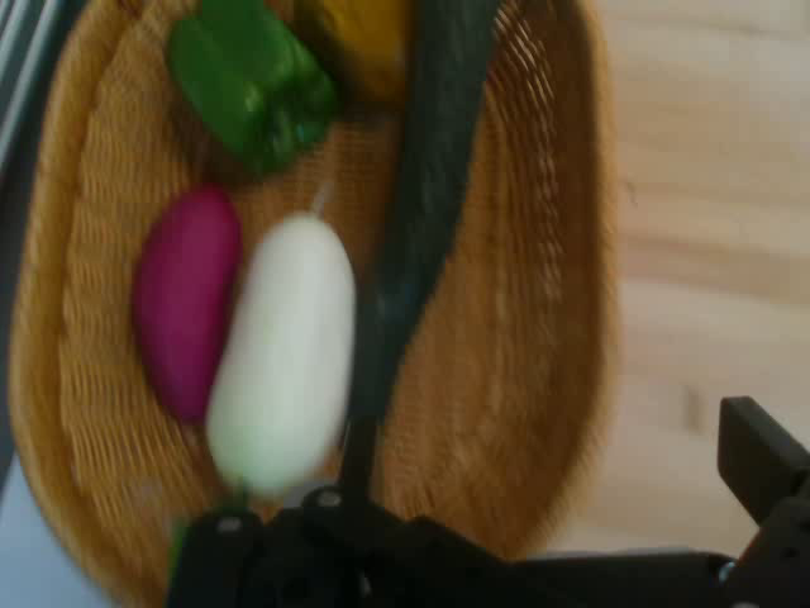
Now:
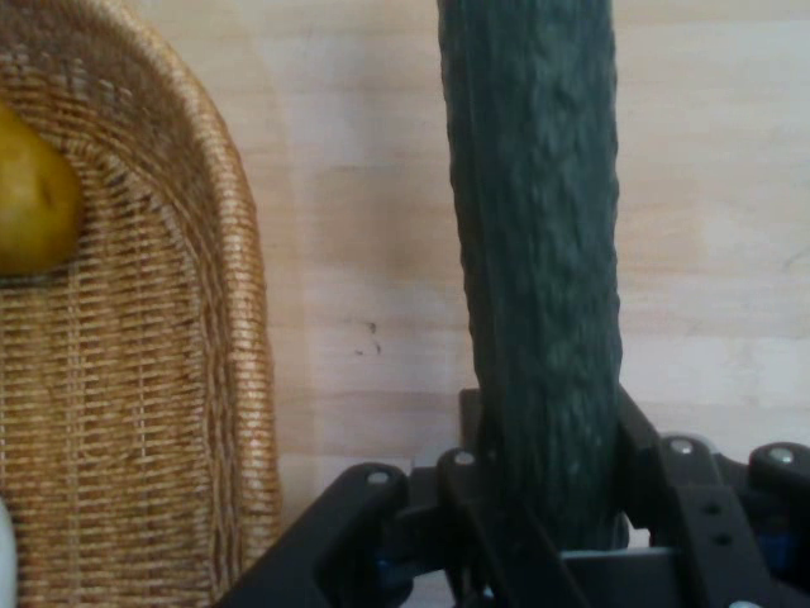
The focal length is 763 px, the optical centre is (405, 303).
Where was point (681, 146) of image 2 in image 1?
out of view
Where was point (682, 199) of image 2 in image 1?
out of view
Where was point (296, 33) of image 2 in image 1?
out of view
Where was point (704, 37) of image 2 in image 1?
out of view
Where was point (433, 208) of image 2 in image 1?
[688, 109]
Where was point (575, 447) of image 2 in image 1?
out of view
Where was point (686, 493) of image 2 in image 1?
on the gripper
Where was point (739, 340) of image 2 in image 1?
out of view
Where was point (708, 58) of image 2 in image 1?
out of view
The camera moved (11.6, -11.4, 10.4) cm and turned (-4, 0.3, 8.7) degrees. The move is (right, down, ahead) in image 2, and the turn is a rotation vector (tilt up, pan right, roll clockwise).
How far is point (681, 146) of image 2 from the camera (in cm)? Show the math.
Same point in image 1: out of view, so can't triangulate
Estimated depth ≈ 28.3 cm
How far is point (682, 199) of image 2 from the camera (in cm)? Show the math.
Same point in image 1: out of view, so can't triangulate
Estimated depth ≈ 28.0 cm
